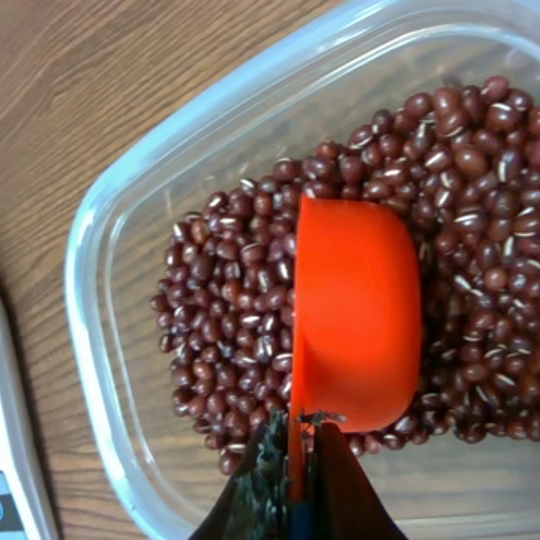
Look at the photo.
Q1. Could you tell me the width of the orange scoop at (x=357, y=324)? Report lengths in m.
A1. That'd be about 0.031 m.

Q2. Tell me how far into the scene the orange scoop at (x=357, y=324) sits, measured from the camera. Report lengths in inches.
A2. Somewhere near 4.5 in.

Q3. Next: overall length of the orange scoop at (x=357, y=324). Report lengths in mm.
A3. Estimated 58 mm.

